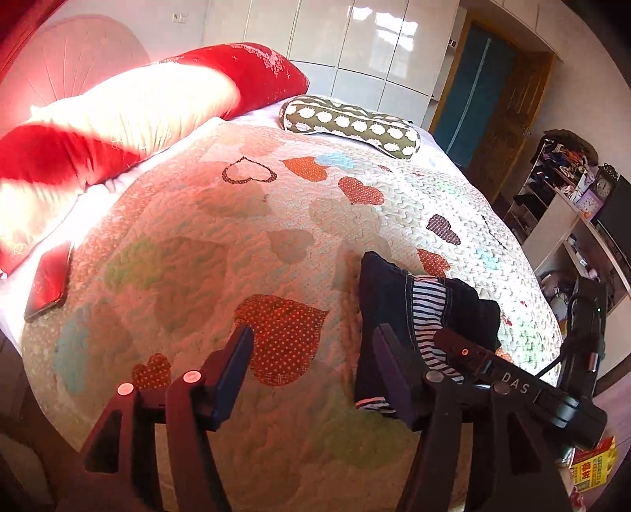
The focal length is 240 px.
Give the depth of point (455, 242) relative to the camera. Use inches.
Relative to the camera, point (455, 242) sits at a depth of 16 in.

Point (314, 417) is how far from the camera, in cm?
Point (314, 417) appears at a camera distance of 17 cm.

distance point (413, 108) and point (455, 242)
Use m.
The estimated distance from point (455, 242) to point (413, 108) is 2.00 m.

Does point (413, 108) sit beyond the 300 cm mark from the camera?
No.

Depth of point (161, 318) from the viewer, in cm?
Point (161, 318) sits 20 cm from the camera.

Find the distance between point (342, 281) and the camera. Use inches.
In this image, the depth of point (342, 281) is roughly 11 in.

